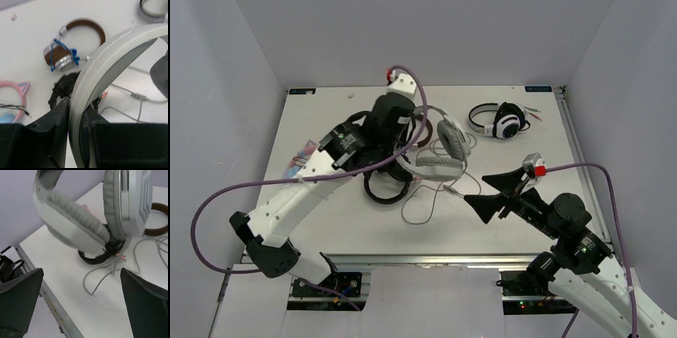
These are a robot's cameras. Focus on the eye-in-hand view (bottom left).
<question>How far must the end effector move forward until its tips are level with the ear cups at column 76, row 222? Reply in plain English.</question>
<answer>Projected onto the approach axis, the distance from the fingertips to the ear cups at column 76, row 222 comes to 0.050 meters.</answer>
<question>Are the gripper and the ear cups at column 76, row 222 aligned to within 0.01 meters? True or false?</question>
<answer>False.</answer>
